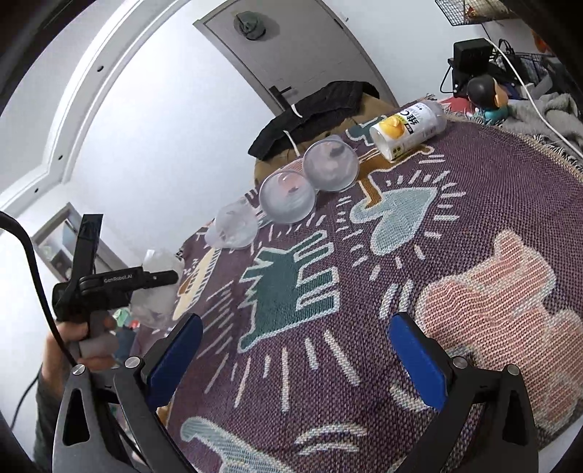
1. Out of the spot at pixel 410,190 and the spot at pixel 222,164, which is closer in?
the spot at pixel 410,190
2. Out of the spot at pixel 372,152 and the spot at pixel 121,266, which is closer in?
the spot at pixel 372,152
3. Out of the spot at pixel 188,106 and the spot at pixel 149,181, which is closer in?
the spot at pixel 188,106
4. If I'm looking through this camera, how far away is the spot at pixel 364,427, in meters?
0.10 meters
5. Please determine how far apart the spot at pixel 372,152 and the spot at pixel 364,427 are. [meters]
0.42 meters
